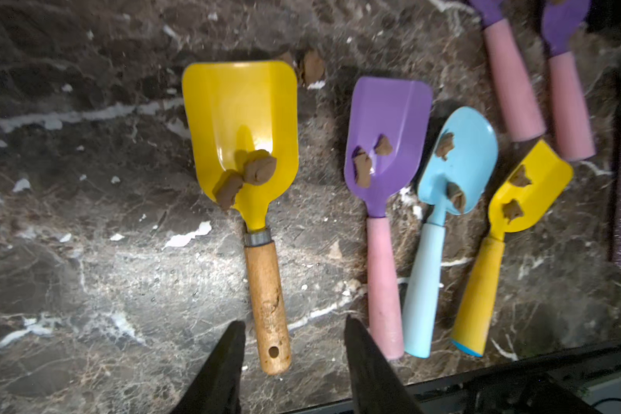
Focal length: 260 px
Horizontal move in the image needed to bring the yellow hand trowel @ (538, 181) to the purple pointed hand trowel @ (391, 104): left.
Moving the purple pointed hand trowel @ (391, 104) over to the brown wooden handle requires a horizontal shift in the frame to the left.
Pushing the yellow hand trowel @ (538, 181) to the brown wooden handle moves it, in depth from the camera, closer
